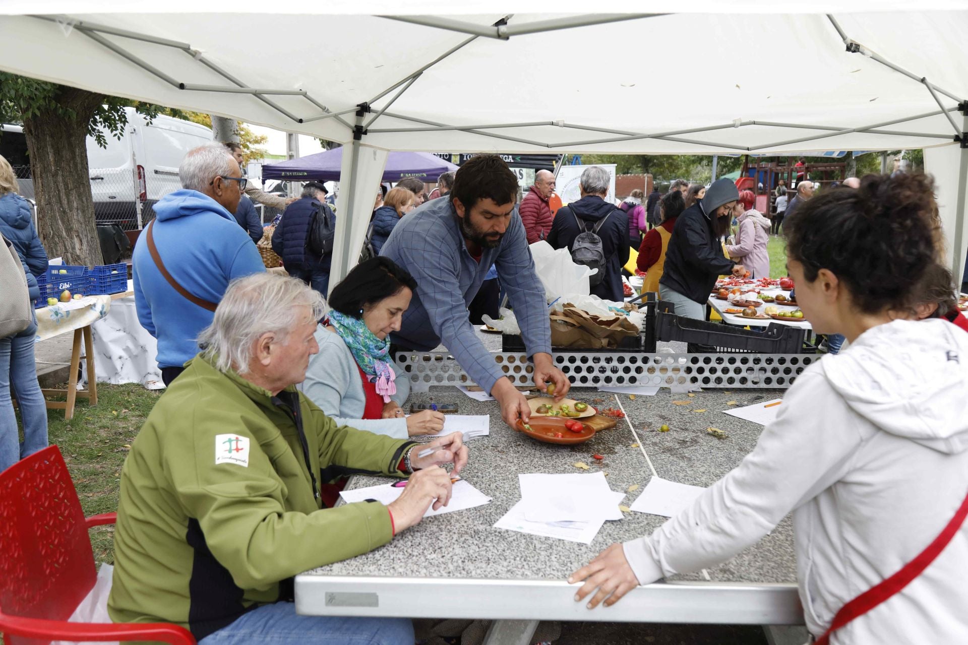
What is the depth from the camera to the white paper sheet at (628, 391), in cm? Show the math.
Opposite edges: (597, 389), (658, 390)
True size across the line of sight ≈ 26.2 cm
Apparent size = √((658 - 597)² + (390 - 389)²) = 61 px
Focal length ≈ 680 px
Depth = focal length × true size / apparent size = 680 × 26.2 / 61 = 292.1 cm
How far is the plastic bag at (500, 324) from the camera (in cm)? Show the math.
Opposite edges: (482, 320), (517, 320)
True size across the line of sight ≈ 16.2 cm
Apparent size = 517 - 482 = 35 px
Depth = focal length × true size / apparent size = 680 × 16.2 / 35 = 314.7 cm
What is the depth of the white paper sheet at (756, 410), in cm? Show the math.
Opposite edges: (723, 412), (781, 399)
True size across the line of sight ≈ 23.1 cm
Apparent size = √((781 - 723)² + (412 - 399)²) = 59 px
Depth = focal length × true size / apparent size = 680 × 23.1 / 59 = 266.2 cm
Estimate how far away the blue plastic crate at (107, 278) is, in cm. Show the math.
Opposite edges: (88, 278), (127, 278)
True size across the line of sight ≈ 33.4 cm
Apparent size = 127 - 88 = 39 px
Depth = focal length × true size / apparent size = 680 × 33.4 / 39 = 582.4 cm
